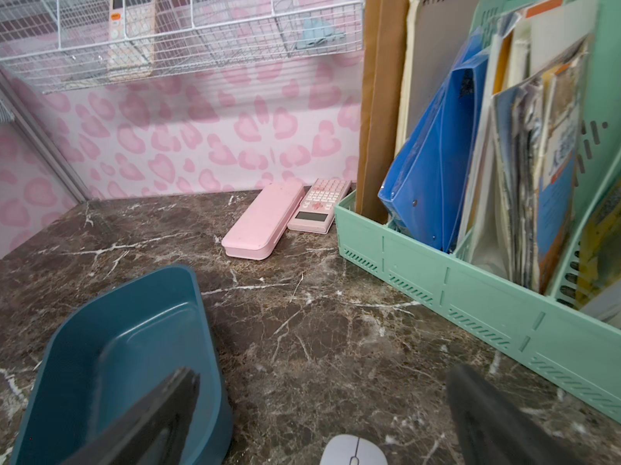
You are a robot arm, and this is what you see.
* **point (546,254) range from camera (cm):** 26.8
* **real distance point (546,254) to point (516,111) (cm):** 16.8
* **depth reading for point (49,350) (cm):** 29.4
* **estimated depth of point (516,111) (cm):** 18.4
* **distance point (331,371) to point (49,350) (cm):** 31.0
